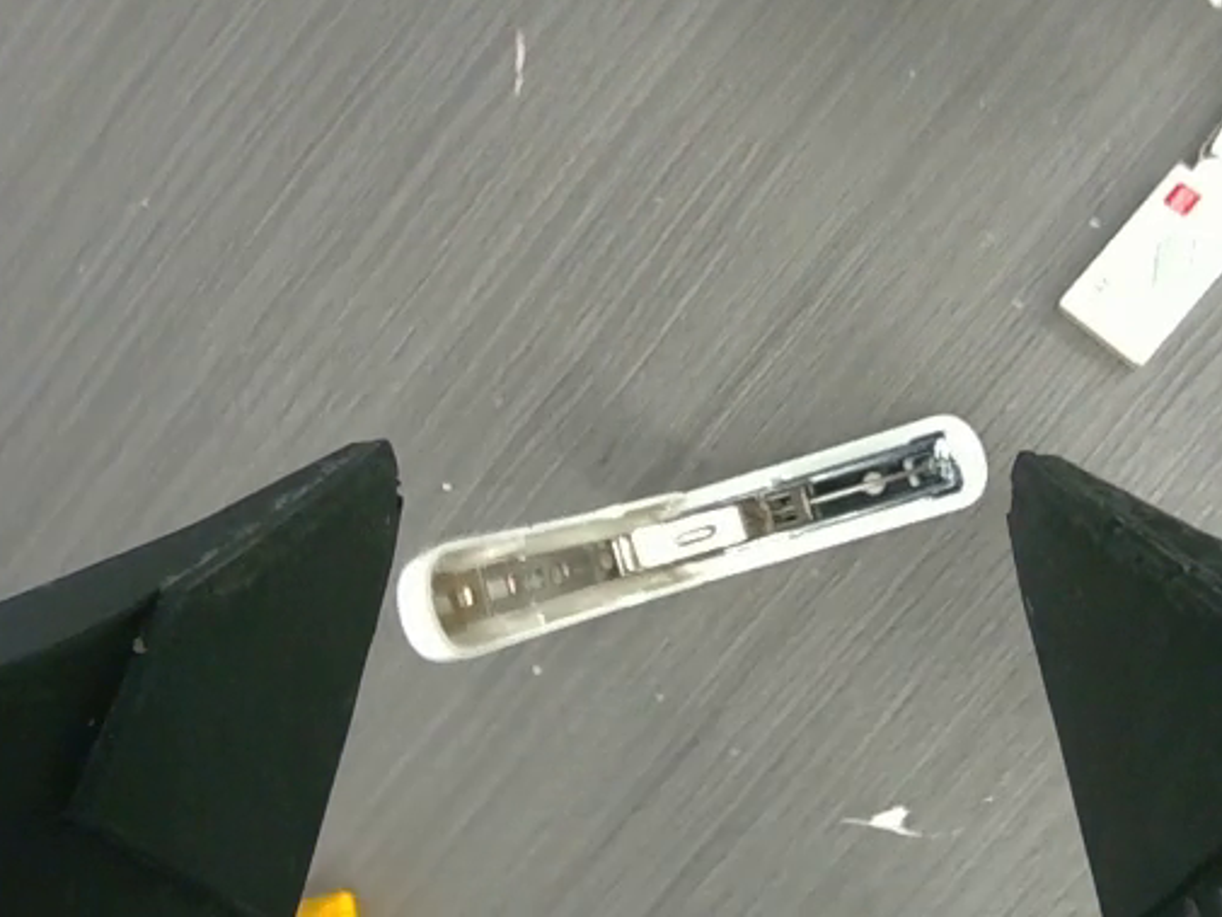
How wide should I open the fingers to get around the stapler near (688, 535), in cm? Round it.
about 3 centimeters
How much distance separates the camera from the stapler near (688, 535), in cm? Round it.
about 31 centimeters
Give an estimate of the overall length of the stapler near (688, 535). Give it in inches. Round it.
about 7 inches
